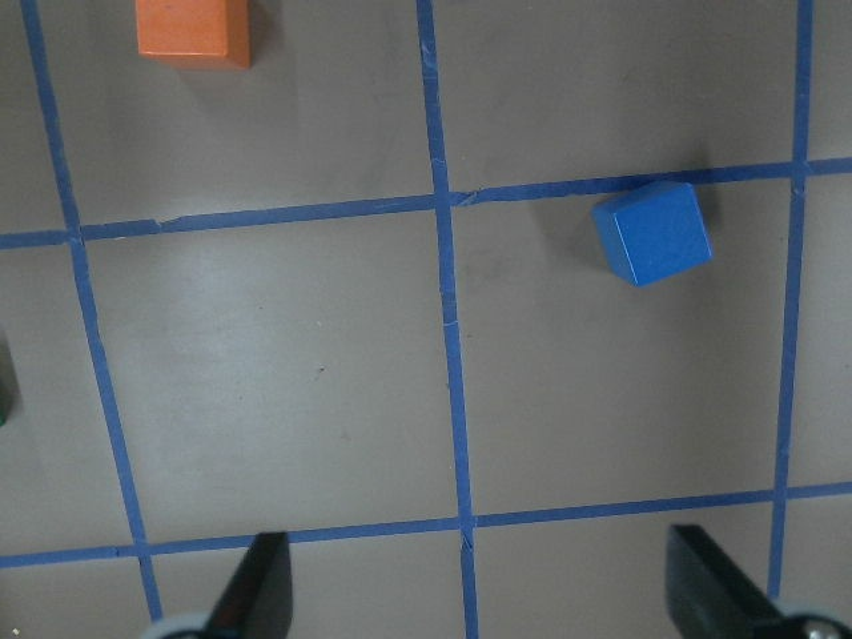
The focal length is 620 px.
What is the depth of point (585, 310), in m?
0.433
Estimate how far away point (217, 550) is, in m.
0.472
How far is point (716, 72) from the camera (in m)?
0.397
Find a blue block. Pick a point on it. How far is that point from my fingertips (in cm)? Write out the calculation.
Where the fingertips would meet: pixel (474, 542), depth ~ 16.0 cm
Blue block: pixel (652, 232), depth ~ 36.7 cm
Ahead = object depth - fingertip depth = 36.7 - 16.0 = 20.7 cm
Right of the fingertips ~ 12.1 cm
Down from the fingertips ~ -10.9 cm
Distance = sqrt(ahead**2 + right**2 + down**2) = sqrt(20.7**2 + 12.1**2 + (-10.9)**2) = 26.3 cm
